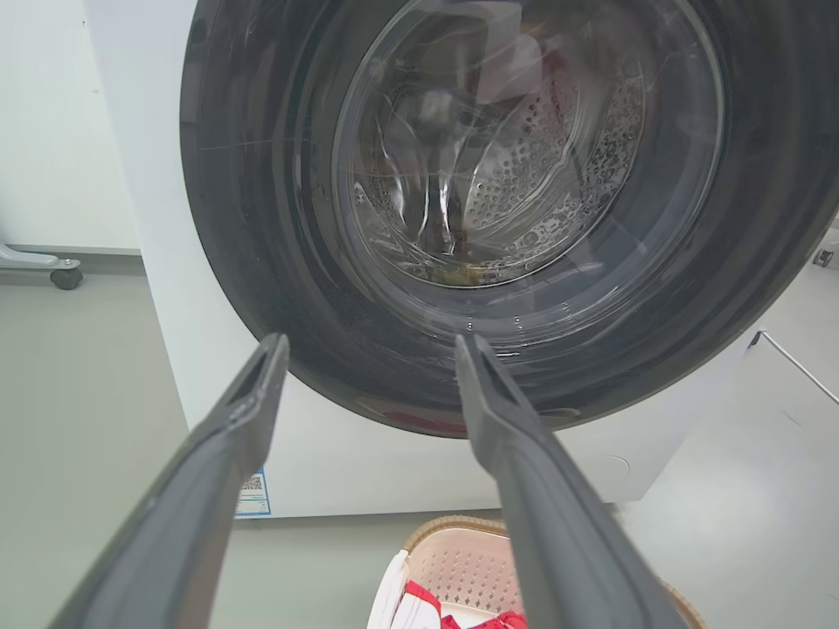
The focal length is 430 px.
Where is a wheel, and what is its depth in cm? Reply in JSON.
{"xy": [66, 278], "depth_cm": 96.1}
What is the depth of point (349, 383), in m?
0.38
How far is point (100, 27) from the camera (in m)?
0.25
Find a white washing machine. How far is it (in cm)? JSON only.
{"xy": [532, 173], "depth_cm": 35.8}
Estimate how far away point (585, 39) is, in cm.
28.5
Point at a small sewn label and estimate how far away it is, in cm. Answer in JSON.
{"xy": [253, 505], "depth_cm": 53.8}
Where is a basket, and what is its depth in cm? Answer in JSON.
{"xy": [455, 560], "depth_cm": 45.2}
